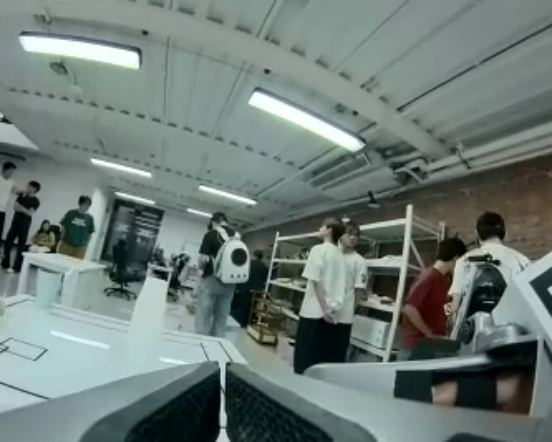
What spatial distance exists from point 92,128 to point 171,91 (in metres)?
2.030

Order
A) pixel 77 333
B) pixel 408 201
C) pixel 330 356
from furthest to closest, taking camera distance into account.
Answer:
pixel 408 201
pixel 330 356
pixel 77 333

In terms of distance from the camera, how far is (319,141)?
3.313 m

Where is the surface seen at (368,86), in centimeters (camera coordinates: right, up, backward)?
(89.6, 124.3, -222.0)

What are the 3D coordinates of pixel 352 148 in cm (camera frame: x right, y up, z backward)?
(79.5, 74.8, -258.0)

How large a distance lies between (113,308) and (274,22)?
4127mm

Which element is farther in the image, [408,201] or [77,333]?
[408,201]

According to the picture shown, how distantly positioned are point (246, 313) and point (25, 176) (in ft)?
18.259

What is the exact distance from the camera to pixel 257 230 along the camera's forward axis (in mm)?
5649

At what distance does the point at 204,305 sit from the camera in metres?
2.286

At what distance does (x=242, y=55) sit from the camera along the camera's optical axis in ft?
6.049

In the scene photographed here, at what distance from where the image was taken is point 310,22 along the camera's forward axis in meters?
1.652

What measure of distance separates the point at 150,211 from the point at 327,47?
4.553m

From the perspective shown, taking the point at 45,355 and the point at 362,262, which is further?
the point at 362,262

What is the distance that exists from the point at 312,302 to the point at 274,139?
7.492 feet

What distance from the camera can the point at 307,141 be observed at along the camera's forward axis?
3367mm

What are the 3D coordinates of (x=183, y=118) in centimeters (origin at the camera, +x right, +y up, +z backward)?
(-123.7, 145.6, -319.4)

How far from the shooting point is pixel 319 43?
1846mm

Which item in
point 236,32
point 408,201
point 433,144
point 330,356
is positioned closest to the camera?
point 236,32

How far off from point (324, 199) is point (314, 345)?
129.21 inches

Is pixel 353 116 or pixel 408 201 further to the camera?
pixel 408 201

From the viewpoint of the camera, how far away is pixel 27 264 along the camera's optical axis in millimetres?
1444

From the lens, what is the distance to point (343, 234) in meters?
2.347
